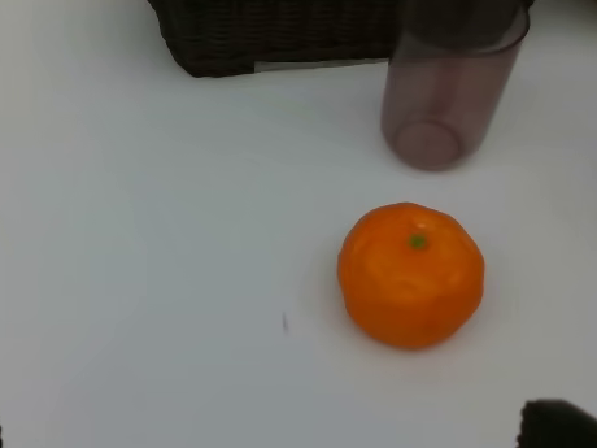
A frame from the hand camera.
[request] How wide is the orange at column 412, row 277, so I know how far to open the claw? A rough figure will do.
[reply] 7 cm
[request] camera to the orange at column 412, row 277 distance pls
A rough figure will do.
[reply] 39 cm
